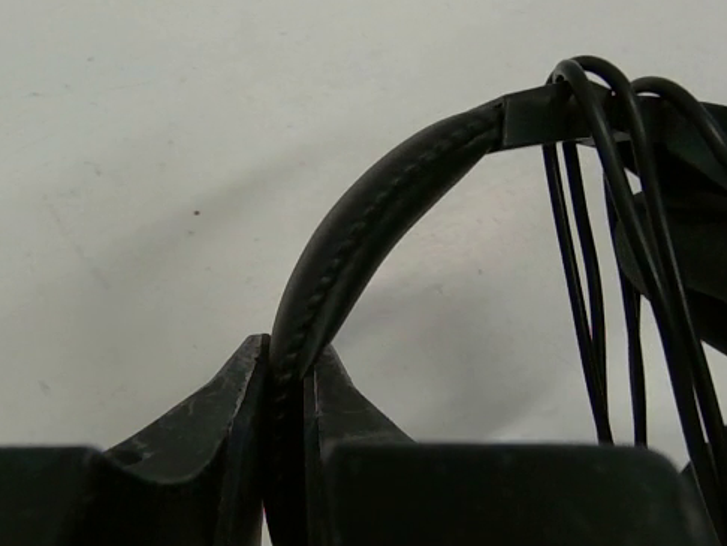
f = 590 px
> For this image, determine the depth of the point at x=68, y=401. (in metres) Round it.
About 0.30 m.
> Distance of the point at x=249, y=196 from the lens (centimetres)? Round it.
Maybe 32 cm.
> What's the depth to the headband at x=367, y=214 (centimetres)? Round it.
12 cm.
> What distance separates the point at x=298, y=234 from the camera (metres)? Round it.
Roughly 0.32 m from the viewpoint.
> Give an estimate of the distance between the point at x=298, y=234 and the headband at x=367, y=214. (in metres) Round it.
Around 0.21 m, point to point.
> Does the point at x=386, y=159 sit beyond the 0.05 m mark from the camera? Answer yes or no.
yes
